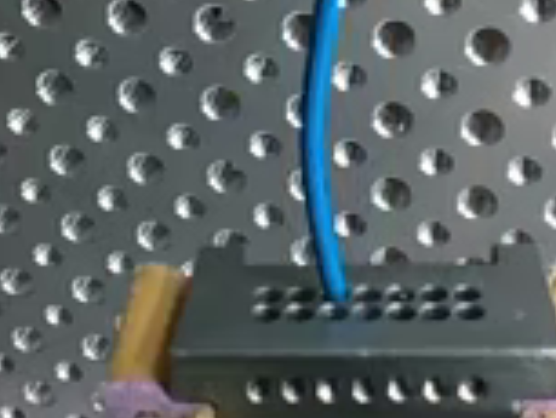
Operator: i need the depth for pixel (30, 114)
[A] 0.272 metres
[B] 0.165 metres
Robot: A
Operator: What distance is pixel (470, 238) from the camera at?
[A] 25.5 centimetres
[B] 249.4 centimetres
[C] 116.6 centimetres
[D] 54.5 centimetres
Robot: A
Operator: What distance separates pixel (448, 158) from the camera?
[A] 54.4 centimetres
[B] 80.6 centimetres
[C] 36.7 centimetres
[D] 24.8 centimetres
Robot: D
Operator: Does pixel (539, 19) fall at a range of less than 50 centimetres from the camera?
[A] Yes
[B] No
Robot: A
